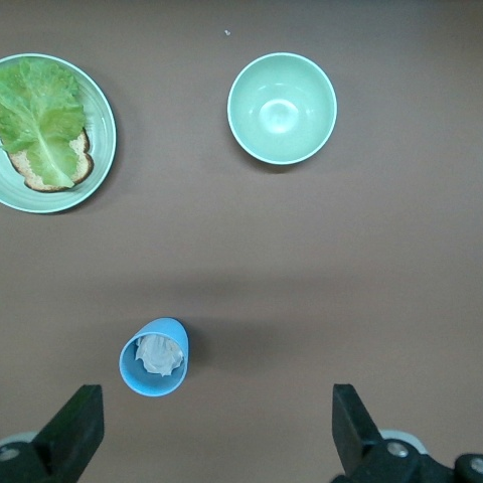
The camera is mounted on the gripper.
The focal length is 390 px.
If I widen the canvas only on the side opposite where the outermost cup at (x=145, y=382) lies relative to the gripper, do I extend the left or right edge?
Right
If the camera rolled a full turn around its lens axis, which side of the image would the outermost cup be on, right or left?
Left
